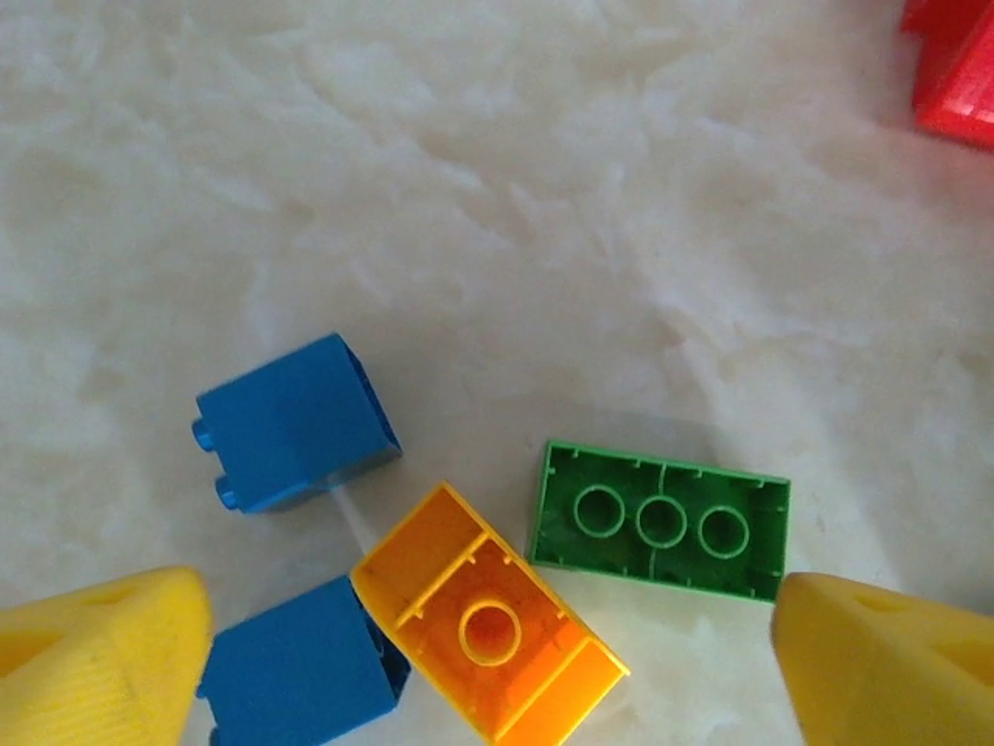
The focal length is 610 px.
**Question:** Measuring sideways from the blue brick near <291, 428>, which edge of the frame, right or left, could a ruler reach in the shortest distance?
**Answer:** Left

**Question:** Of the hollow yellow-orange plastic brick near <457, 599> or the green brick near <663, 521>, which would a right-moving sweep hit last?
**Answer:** The green brick

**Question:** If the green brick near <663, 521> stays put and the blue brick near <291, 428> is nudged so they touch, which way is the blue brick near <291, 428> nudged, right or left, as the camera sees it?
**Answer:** Right

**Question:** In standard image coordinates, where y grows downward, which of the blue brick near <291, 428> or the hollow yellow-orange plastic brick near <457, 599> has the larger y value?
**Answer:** The hollow yellow-orange plastic brick

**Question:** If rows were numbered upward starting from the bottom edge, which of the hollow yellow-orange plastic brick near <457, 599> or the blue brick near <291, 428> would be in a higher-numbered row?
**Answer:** The blue brick

